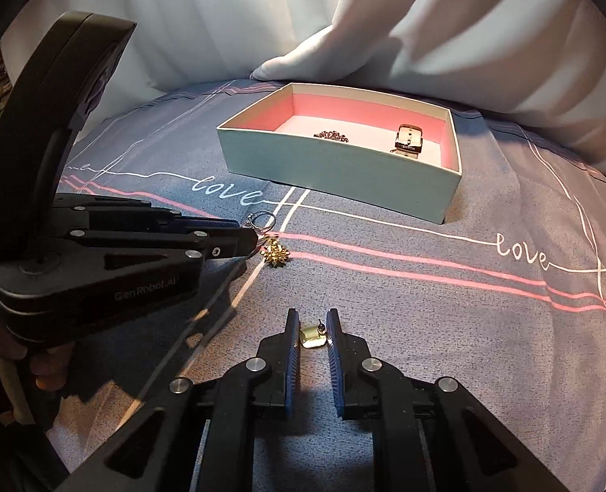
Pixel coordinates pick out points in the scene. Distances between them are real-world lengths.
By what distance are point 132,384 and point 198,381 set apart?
4.3 centimetres

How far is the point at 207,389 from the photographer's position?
0.221 feet

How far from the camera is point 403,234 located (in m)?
0.17

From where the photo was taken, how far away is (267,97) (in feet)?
0.80

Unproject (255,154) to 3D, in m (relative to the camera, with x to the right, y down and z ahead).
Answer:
(-0.041, -0.078, 0.202)

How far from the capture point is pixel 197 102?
42.7cm

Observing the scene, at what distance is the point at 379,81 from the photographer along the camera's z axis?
0.35 m

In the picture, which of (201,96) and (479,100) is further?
(201,96)

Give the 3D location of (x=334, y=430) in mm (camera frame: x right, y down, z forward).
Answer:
(13, 80, 87)

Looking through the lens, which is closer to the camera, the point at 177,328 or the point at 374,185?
the point at 177,328

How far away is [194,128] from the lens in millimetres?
323

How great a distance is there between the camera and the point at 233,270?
0.509ft

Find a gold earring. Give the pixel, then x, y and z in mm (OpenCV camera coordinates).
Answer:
(312,338), at (5, 46, 119)

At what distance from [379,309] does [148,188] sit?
9.53 inches

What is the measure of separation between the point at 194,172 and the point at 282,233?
0.425ft

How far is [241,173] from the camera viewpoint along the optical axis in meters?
0.23

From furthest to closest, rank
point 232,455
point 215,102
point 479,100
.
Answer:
point 215,102, point 479,100, point 232,455

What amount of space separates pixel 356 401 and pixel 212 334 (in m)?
0.09
